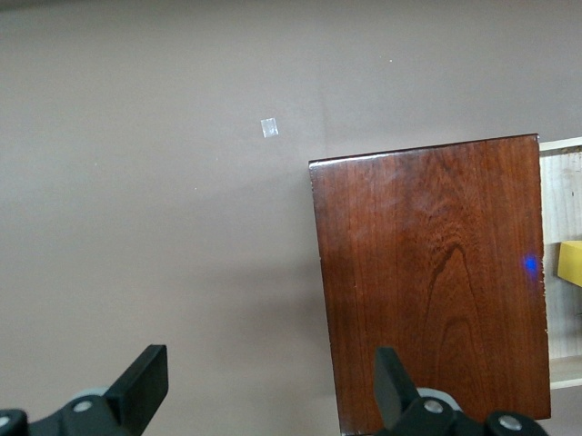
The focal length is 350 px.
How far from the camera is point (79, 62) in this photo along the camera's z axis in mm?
599

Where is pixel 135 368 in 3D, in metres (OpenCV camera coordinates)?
(-0.059, 0.054, 0.130)

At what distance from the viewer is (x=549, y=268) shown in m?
0.497

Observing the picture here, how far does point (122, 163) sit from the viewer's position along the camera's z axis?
61.5cm

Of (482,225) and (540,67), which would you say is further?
(540,67)

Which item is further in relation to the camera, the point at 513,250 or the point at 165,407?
the point at 165,407

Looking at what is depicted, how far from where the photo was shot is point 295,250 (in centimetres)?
62.1

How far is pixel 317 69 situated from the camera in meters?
0.587

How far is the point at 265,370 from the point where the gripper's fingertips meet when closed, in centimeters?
52.8

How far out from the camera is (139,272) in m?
0.636

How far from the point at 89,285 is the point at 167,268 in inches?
5.97

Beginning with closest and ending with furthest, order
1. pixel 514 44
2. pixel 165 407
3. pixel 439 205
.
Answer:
pixel 439 205
pixel 514 44
pixel 165 407

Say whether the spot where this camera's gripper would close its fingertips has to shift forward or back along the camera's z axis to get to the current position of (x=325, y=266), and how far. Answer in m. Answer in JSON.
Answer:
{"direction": "forward", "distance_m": 0.246}

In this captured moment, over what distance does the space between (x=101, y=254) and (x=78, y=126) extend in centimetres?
22.9

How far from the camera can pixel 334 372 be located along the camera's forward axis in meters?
0.426

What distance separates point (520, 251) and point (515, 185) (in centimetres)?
7.6

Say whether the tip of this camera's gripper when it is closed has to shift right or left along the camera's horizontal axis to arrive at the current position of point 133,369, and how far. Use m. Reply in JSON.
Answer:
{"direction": "left", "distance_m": 0.049}

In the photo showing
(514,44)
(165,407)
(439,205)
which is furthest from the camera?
(165,407)

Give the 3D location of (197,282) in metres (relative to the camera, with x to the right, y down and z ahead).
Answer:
(-0.173, 0.108, 0.633)

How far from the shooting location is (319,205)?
15.83 inches

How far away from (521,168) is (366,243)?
19.1 centimetres

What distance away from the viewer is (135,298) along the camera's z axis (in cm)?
64.1

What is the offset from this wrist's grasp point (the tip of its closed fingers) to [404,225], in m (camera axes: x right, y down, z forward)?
(0.136, -0.058, 0.238)

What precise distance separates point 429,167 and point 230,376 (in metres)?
0.509

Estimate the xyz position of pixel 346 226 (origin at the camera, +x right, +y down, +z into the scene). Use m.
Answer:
(0.061, 0.005, 0.404)

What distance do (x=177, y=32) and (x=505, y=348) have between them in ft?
2.200

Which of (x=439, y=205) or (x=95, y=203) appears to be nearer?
(x=439, y=205)
